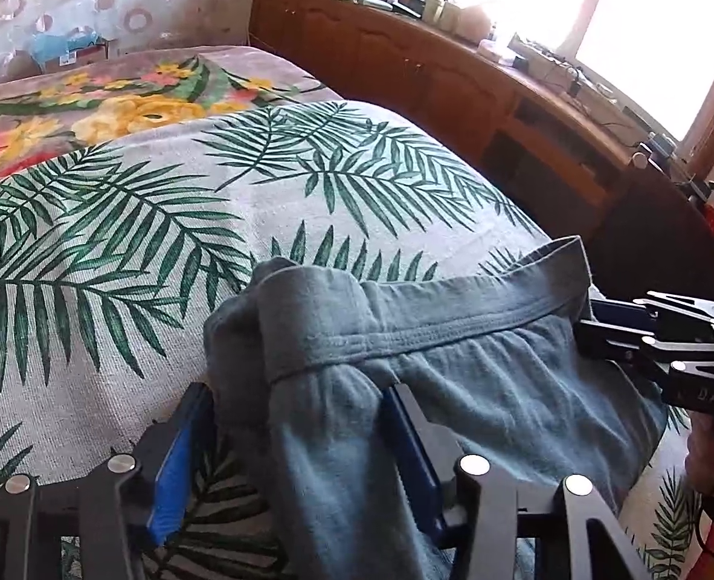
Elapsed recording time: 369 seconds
From the camera's viewpoint, is the bed near (x=35, y=319) closer in than the point at (x=119, y=225)?
Answer:
Yes.
Can you estimate how far the bed near (x=35, y=319) is from the point at (x=471, y=306)?
Answer:
18.6 centimetres.
How far does the pants near (x=428, y=356) sit from the point at (x=234, y=463)?
Answer:
7.7 centimetres.
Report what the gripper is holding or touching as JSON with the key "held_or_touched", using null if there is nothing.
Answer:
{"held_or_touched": "grey-blue garment"}
Depth of the point at (x=471, y=306) minus depth of the pants near (x=428, y=356)?
Answer:
2.8 centimetres.
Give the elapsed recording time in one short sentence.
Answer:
The elapsed recording time is 369 seconds.
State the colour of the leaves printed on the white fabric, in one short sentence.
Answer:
The printed leaves are green.
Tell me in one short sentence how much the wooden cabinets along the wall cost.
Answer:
I can't tell the price of the cabinets from a photo.
